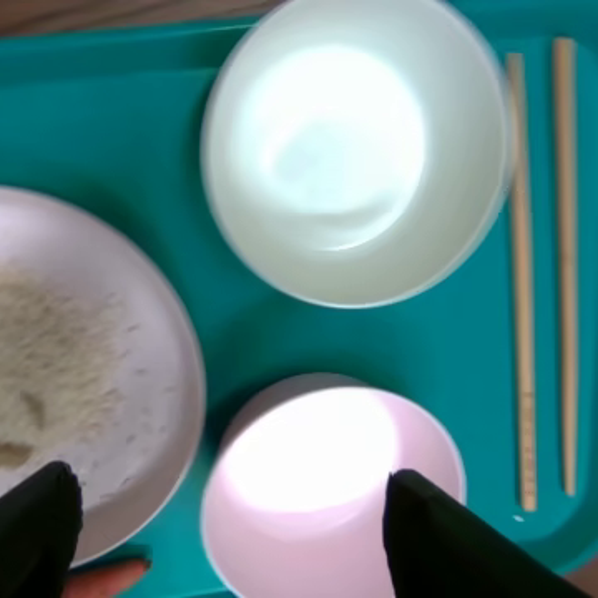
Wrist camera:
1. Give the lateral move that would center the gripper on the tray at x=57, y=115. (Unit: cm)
7.6 centimeters left
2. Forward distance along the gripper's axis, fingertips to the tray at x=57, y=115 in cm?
About 17.3 centimeters
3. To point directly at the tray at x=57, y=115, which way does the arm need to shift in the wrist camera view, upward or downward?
Up
